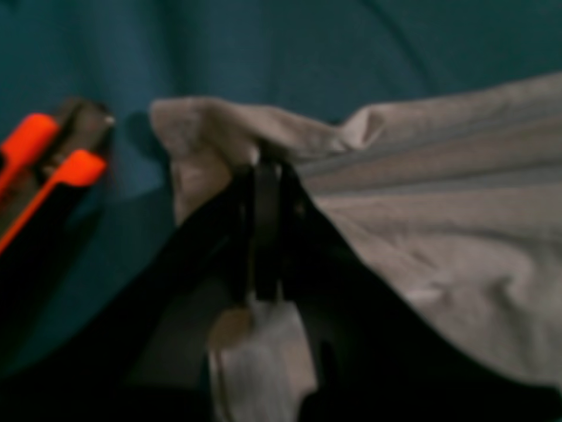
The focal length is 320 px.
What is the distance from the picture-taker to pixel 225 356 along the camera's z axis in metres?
0.12

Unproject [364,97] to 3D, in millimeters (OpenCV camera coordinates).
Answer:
(29, -39, 112)

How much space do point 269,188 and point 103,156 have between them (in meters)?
0.07

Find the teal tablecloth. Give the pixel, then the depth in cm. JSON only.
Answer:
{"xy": [236, 53], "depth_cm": 11.3}

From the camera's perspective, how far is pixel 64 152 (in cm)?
11.3

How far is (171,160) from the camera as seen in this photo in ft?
0.39

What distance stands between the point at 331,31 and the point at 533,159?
0.267 ft

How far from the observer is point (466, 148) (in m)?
0.11

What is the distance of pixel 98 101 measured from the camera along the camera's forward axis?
0.391ft

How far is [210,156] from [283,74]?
0.128 ft

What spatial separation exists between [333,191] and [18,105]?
130 millimetres

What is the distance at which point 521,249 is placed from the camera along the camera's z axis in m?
0.12

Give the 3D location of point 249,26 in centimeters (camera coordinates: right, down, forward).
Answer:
(-1.1, -6.5, 11.2)

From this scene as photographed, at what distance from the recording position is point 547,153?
0.11 meters

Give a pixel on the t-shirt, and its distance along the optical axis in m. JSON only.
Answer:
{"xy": [470, 222], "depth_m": 0.117}

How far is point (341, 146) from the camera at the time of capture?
4.36 inches
